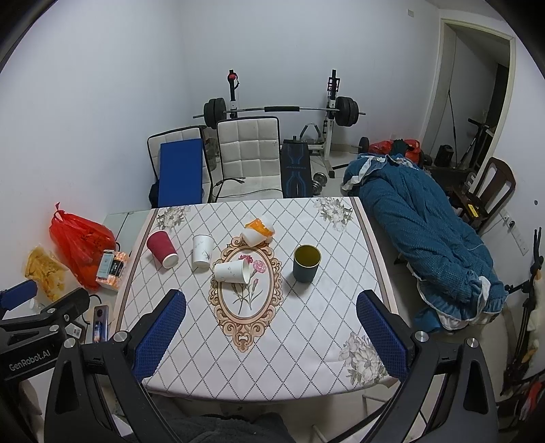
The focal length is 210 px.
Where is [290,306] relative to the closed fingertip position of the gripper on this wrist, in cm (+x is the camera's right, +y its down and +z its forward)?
(5.5, 17.2, 43.3)

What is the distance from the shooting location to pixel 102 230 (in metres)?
0.645

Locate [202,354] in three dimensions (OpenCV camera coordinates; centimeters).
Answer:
(-18.0, 32.8, 47.3)

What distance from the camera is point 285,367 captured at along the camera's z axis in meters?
0.452

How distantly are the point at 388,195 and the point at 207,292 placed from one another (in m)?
1.468

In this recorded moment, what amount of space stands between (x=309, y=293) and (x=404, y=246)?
0.944 m

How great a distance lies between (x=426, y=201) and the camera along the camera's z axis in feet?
4.202

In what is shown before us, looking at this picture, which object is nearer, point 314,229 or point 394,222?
point 314,229

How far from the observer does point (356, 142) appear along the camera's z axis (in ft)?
7.968

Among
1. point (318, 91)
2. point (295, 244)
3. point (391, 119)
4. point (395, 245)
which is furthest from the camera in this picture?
point (391, 119)

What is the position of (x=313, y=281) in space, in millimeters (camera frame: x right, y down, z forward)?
(129, 150, 608)

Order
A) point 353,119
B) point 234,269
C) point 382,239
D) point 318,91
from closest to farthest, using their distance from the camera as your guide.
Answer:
1. point 234,269
2. point 382,239
3. point 353,119
4. point 318,91

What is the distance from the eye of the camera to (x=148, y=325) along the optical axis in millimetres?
77

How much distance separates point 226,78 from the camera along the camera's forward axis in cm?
172.8

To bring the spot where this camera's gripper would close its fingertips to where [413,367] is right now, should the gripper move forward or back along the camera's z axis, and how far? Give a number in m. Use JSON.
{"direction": "back", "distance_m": 0.079}

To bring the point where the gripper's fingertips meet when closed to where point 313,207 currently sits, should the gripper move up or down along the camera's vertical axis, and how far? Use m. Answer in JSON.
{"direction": "up", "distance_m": 0.133}

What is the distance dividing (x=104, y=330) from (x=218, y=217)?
0.607 m

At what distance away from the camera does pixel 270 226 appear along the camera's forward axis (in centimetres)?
67.2

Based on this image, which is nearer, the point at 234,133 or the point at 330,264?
the point at 330,264

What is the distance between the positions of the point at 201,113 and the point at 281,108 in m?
0.912

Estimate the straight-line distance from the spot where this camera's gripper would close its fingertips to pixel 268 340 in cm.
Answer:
44.7

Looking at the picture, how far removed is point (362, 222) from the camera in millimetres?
751

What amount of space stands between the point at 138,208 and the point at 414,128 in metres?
3.265

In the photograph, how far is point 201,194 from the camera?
1.257 meters

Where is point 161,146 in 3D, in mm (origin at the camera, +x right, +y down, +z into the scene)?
(-724, -571, 1192)

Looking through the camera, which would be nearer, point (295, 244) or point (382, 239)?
point (295, 244)

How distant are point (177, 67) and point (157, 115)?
66.6 centimetres
